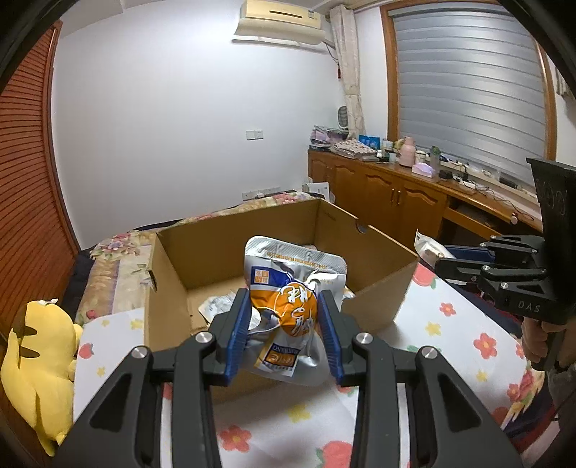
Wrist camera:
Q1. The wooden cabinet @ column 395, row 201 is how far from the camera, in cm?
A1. 137.8 centimetres or so.

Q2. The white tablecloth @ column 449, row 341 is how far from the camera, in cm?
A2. 23.7 centimetres or so.

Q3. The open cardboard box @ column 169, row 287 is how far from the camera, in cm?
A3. 26.8 centimetres or so.

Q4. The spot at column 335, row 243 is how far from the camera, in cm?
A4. 36.3 centimetres or so.

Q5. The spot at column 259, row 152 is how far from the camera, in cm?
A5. 196.9 centimetres or so.

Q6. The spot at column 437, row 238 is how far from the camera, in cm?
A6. 114.7 centimetres or so.

